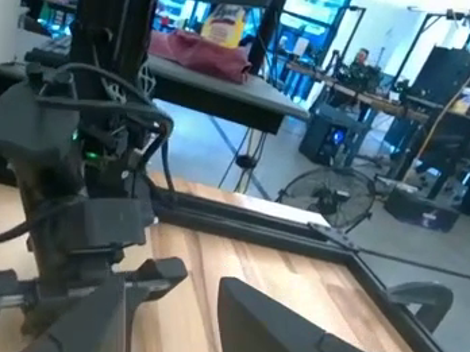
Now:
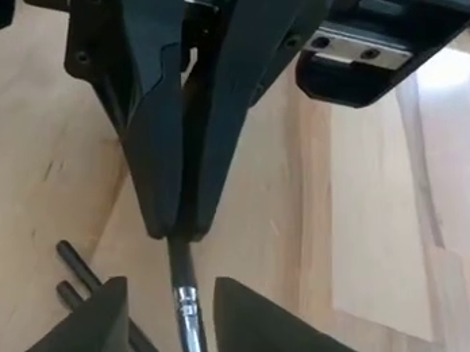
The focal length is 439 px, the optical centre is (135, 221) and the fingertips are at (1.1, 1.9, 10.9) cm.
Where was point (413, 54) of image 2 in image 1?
[171, 284]
